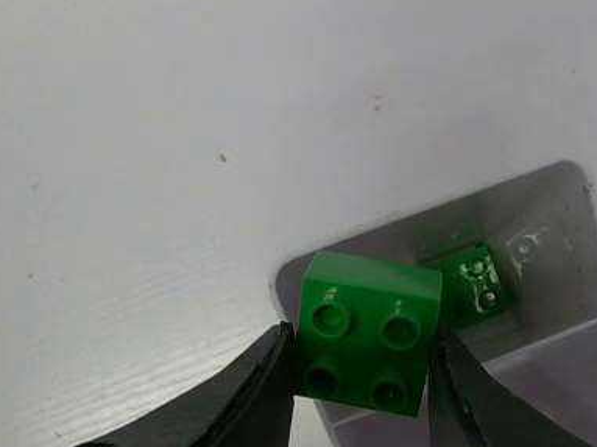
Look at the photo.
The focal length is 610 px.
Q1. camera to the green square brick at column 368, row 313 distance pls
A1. 0.134 meters

